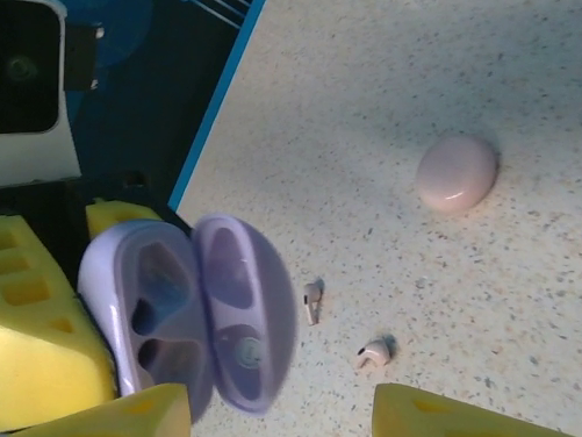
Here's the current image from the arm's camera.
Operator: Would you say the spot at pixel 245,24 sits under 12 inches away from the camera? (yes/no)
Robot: no
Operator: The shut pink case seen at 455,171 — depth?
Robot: 10.7 inches
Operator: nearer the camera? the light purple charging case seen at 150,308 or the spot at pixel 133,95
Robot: the light purple charging case seen at 150,308
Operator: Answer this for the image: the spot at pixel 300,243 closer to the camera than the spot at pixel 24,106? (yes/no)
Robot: no
